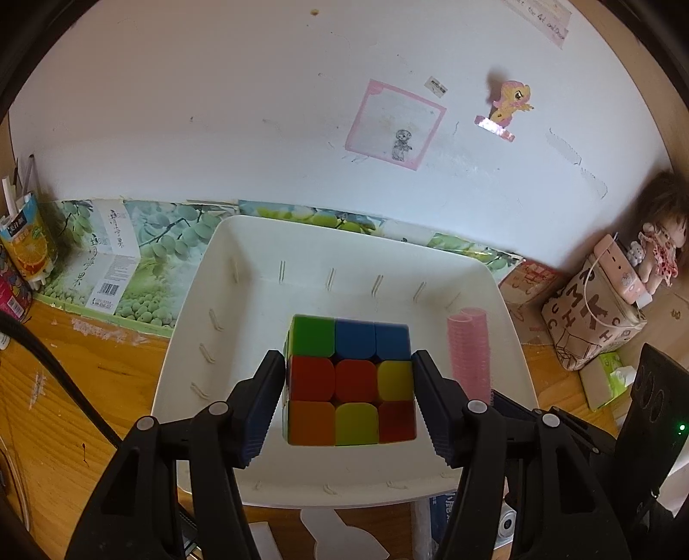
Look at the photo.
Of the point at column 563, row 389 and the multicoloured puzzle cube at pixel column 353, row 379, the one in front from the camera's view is the multicoloured puzzle cube at pixel column 353, row 379.
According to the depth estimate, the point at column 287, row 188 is 239 millimeters from the camera.
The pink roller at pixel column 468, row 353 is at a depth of 147 millimeters.
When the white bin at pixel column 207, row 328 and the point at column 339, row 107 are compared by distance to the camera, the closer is the point at column 339, row 107.
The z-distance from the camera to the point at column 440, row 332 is 327 millimeters.
